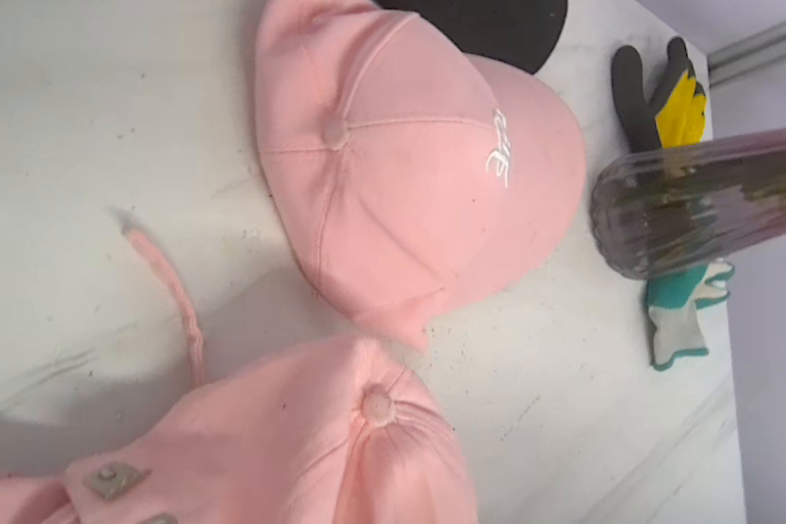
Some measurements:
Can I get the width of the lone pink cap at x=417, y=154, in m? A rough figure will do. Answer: That'd be about 0.15 meters.
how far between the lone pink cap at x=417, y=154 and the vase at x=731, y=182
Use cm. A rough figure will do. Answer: About 29 centimeters, straight-line.
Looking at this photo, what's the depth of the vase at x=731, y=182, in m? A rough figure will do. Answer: I'd say 0.49 meters.
